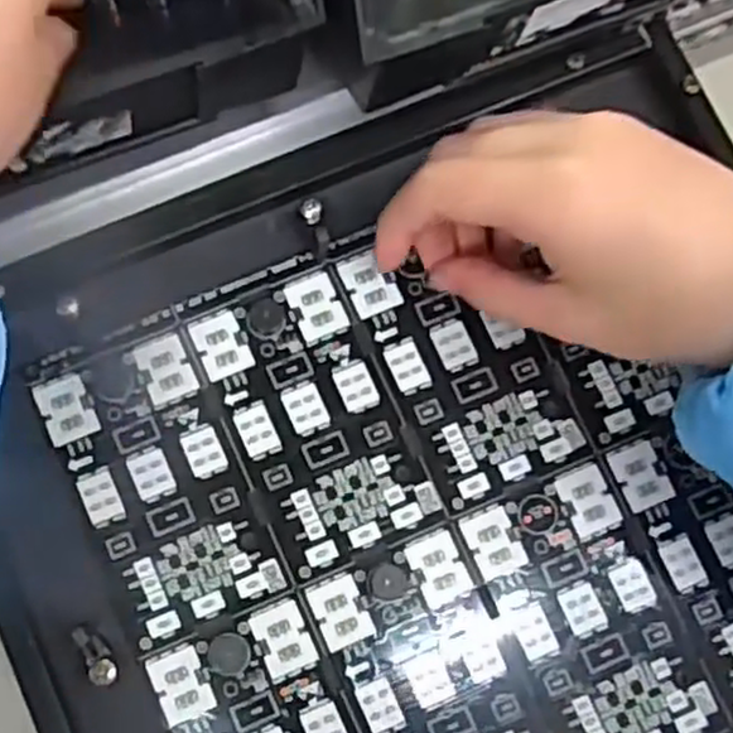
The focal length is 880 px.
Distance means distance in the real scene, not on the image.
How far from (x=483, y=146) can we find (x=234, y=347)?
0.340ft

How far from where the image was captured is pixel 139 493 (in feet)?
0.936

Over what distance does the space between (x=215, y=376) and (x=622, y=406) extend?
0.464 feet

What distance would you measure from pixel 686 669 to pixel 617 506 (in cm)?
5.8

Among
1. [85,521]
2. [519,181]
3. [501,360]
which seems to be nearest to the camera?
[519,181]

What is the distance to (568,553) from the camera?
11.70 inches

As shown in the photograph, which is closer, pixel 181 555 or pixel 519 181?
pixel 519 181

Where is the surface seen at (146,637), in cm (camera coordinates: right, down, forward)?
(-7.1, 8.8, 27.2)

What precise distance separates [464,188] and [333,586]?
131mm

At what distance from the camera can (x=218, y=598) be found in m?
0.279

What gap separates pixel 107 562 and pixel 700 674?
0.200m

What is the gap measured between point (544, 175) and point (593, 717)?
0.171 m

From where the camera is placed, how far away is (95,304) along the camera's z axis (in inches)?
11.86

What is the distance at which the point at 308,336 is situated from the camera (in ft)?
1.007

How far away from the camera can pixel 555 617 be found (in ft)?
0.951

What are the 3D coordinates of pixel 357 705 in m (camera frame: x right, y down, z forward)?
(-0.003, 0.110, 0.275)

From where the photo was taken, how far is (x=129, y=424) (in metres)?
0.292

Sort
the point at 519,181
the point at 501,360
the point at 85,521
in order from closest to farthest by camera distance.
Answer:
the point at 519,181, the point at 85,521, the point at 501,360

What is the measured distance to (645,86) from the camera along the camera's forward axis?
34.9 centimetres

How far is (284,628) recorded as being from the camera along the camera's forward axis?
27.9 cm

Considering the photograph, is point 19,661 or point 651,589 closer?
point 19,661

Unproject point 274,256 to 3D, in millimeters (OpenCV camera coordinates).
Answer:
(-33, -37, 315)

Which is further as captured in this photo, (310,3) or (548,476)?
(548,476)
